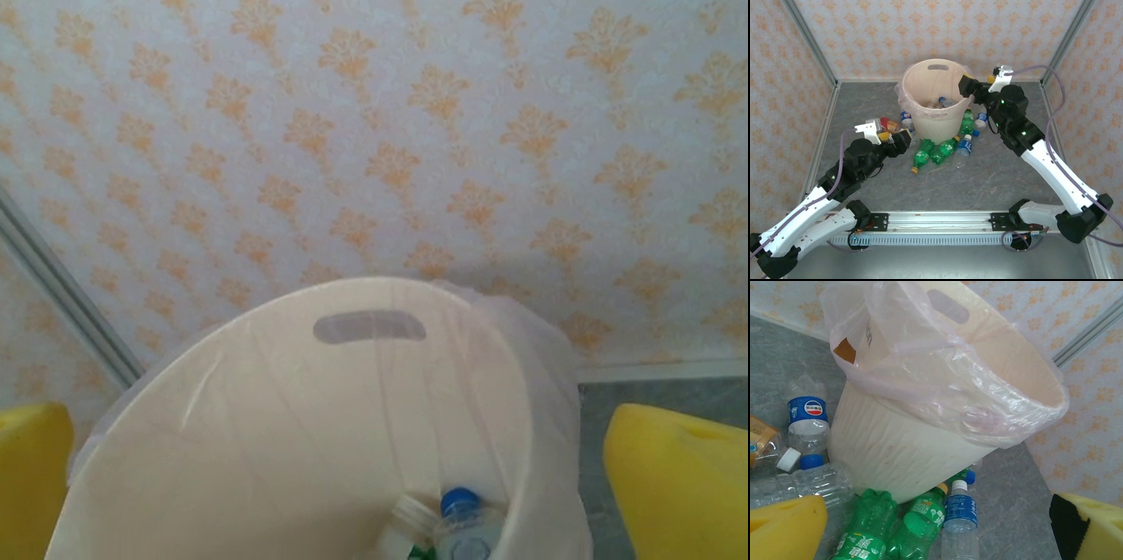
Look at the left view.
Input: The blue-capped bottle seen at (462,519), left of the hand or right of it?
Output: right
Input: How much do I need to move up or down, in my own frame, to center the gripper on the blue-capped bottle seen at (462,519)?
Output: 298 mm down
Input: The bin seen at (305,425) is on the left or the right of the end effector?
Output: left
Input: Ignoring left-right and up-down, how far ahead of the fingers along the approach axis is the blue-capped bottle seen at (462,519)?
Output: 194 mm
